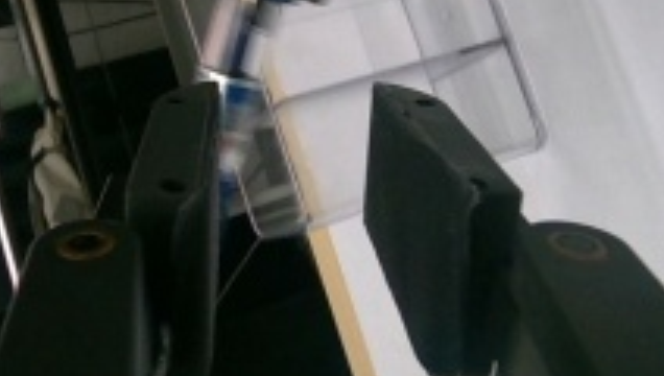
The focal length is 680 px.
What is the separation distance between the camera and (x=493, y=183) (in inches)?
3.12

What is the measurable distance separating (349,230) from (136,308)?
0.381 metres

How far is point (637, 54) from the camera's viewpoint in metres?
0.213

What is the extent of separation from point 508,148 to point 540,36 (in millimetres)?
43

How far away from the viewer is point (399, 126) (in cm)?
9.4

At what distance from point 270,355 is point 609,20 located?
4.796ft

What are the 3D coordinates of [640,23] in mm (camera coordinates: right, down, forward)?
(90, -49, 208)

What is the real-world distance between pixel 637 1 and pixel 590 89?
3.5cm

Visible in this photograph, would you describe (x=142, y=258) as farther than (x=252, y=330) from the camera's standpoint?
No

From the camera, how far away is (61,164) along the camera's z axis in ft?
3.403

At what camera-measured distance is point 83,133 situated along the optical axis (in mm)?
1020

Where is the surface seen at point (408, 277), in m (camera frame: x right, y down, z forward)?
(0.010, 0.012, 0.094)

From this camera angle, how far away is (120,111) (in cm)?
162.0

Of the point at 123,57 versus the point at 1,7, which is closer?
the point at 1,7

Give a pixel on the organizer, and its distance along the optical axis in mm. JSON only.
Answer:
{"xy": [418, 42], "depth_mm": 307}

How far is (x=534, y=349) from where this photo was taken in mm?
72

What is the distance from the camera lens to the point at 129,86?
163.1cm

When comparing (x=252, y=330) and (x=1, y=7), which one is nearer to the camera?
(x=1, y=7)
